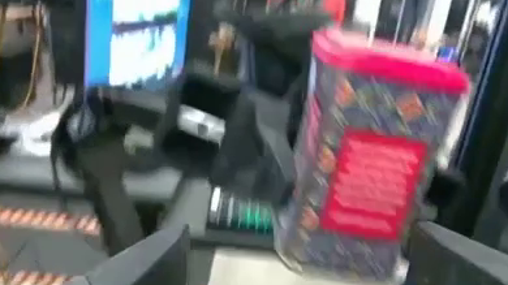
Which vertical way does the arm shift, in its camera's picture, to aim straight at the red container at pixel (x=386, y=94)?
Up
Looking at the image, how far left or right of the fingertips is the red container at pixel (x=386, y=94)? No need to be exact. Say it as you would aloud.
Three centimetres right
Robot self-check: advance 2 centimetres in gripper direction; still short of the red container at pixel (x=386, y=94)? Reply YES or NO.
YES
